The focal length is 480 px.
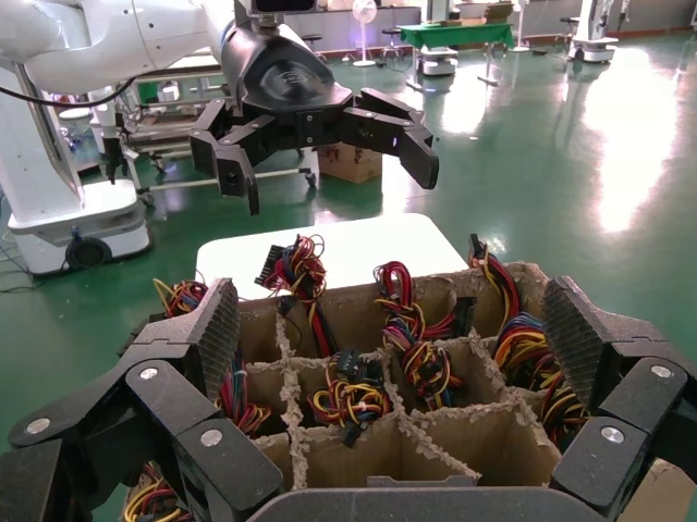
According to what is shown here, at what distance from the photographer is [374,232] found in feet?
3.834

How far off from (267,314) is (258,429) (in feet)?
0.379

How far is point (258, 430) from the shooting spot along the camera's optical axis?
44.2 cm

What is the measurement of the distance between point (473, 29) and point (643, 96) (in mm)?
1971

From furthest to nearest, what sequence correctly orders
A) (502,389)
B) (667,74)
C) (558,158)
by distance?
1. (667,74)
2. (558,158)
3. (502,389)

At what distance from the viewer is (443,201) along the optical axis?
303.4 cm

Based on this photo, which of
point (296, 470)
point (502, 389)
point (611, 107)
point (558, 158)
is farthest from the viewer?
point (611, 107)

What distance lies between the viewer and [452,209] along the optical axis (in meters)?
2.953

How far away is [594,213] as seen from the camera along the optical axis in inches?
111.89

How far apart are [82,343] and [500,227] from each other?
7.212 feet

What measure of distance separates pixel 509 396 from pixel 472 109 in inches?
186.86

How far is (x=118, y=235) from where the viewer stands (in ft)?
7.914

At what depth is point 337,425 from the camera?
39.1cm

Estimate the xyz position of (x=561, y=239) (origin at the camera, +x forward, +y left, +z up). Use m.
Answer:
(2.600, -1.181, 0.118)

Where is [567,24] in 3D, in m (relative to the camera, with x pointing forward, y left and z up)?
(7.547, -3.540, 3.822)

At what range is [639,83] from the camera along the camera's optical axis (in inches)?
211.40

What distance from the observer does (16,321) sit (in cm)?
211.6

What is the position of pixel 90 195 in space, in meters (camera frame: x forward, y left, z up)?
(2.415, 1.300, 0.333)

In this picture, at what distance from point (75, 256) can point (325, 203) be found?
4.635 feet

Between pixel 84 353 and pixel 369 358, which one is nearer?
pixel 369 358

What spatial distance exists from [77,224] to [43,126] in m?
0.455

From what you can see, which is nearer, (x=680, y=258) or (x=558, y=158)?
(x=680, y=258)

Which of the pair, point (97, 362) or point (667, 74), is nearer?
point (97, 362)
